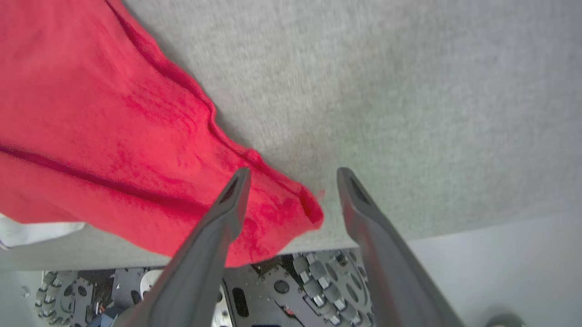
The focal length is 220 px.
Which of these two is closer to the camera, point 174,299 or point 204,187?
point 174,299

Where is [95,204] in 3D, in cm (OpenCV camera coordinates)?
(-11.4, 2.6, 12.6)

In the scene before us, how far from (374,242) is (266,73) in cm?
8.9

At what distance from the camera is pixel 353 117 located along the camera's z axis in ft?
0.38

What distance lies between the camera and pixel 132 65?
109mm

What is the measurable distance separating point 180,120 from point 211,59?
0.115 feet

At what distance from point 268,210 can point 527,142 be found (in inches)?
5.44

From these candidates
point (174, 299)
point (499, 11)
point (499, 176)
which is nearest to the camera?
point (174, 299)

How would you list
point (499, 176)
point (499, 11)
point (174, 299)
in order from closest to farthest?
point (174, 299)
point (499, 11)
point (499, 176)

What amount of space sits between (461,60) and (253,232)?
137 mm

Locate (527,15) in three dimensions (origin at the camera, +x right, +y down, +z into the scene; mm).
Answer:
(99, -61, 85)

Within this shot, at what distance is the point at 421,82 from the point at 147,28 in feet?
0.46

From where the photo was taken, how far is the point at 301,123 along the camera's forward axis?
118 mm

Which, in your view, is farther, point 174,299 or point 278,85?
point 278,85

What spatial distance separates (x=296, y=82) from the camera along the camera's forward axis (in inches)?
4.34

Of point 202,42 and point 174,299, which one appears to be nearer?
point 174,299

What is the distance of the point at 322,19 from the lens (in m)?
0.10

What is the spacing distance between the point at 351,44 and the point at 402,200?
8.7 centimetres

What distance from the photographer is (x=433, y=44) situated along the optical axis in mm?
98

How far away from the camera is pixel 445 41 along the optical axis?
9.5 cm

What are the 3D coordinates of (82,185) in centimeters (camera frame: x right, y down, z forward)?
(-12.3, 1.5, 12.7)

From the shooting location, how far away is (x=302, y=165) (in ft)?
0.41

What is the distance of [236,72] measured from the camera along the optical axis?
0.367ft
